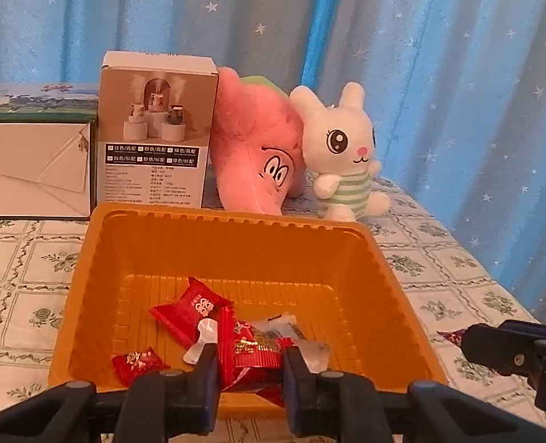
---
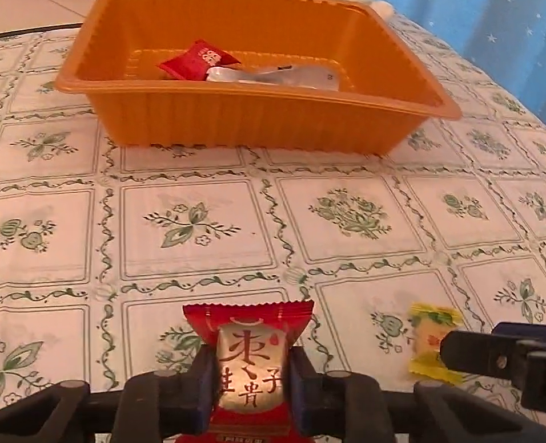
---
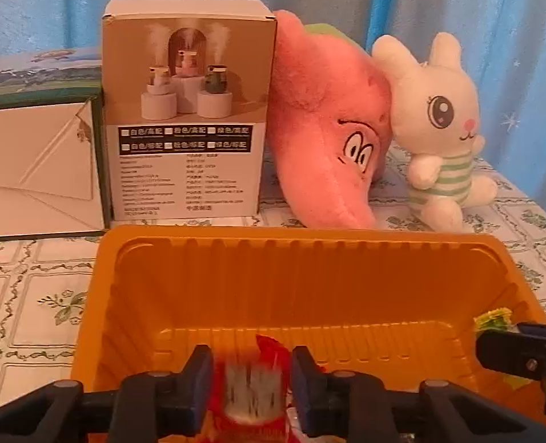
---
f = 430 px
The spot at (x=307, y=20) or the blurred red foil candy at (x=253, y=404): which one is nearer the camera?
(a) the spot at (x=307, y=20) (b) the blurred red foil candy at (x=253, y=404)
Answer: b
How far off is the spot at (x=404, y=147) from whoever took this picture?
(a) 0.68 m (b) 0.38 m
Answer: b
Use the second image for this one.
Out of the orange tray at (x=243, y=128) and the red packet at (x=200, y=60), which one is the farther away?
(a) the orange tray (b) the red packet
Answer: b
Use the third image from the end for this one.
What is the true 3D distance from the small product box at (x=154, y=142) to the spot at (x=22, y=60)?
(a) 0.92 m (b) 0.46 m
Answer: b
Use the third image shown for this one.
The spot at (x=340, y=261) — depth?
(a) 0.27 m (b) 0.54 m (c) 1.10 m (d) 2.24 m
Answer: a
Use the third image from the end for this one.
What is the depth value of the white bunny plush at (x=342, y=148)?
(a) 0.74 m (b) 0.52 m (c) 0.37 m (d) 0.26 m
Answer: b
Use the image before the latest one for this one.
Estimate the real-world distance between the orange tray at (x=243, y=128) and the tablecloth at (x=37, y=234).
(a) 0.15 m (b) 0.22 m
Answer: a
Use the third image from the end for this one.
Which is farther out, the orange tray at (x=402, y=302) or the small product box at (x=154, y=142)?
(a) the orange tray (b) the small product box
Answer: b
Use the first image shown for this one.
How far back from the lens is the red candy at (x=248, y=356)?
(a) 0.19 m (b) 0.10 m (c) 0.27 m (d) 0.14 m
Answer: d
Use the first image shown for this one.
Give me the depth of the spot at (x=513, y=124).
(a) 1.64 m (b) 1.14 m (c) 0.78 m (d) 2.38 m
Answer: c
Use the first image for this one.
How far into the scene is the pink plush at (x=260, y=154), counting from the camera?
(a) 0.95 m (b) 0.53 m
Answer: b
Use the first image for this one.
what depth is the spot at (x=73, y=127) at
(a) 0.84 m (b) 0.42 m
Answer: b
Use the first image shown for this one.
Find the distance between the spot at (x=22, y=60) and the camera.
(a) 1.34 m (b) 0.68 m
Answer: b
